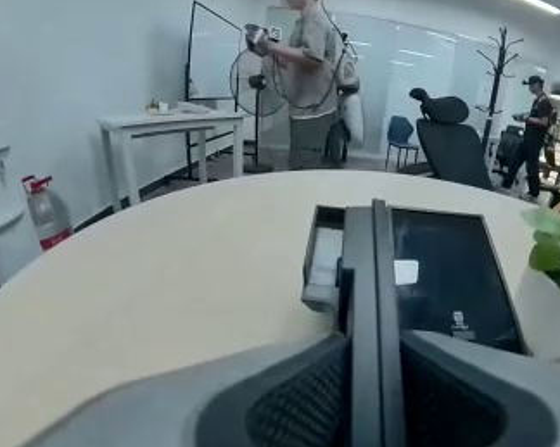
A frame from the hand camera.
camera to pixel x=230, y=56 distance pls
2.98 meters
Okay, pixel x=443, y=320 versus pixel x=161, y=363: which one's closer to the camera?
pixel x=443, y=320
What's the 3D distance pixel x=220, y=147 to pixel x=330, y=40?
2.87 meters
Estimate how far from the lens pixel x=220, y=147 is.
3.97 meters
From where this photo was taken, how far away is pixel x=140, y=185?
2.45 meters
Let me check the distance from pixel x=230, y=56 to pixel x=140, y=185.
1.86 meters
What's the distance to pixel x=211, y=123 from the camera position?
1.72 meters
